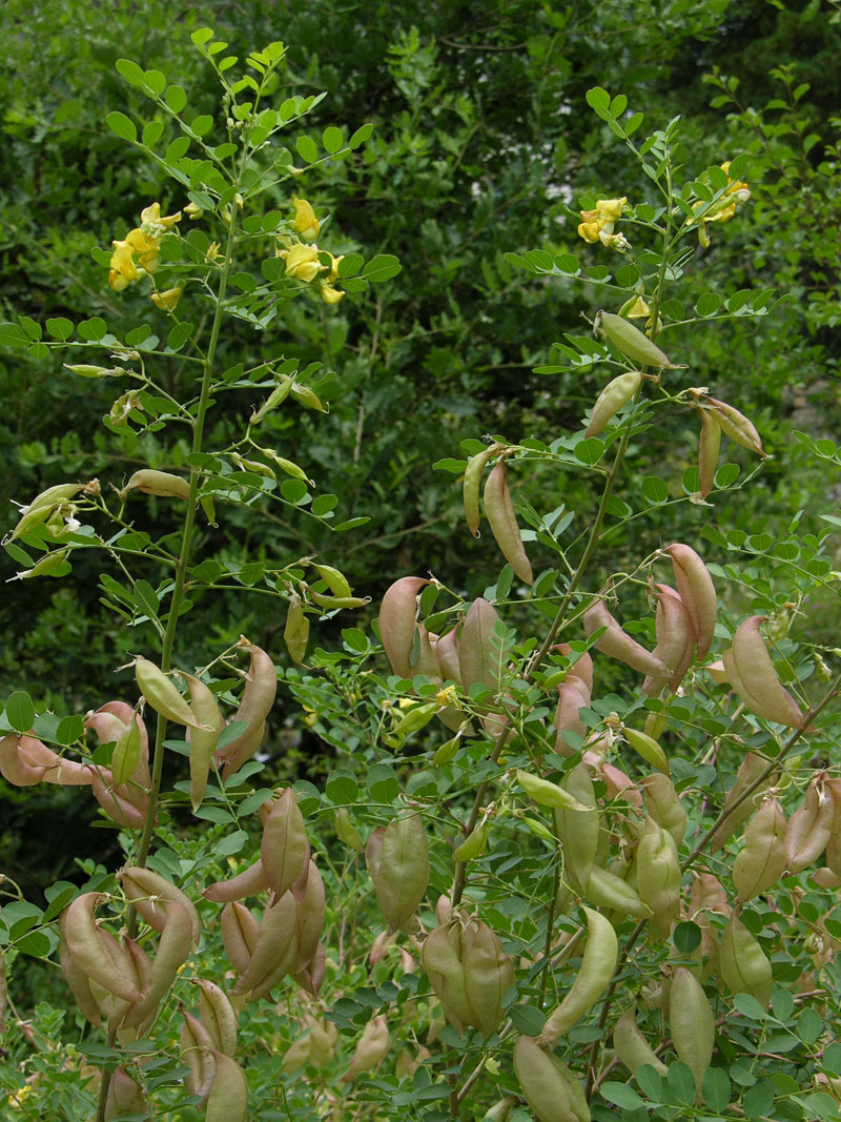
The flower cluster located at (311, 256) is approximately 1.0 inches in width.
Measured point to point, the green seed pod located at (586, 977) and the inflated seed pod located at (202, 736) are 7.5 inches apart.
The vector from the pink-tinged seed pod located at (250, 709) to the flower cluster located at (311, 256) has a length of 8.4 inches.
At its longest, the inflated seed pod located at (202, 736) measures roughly 2.3 inches.
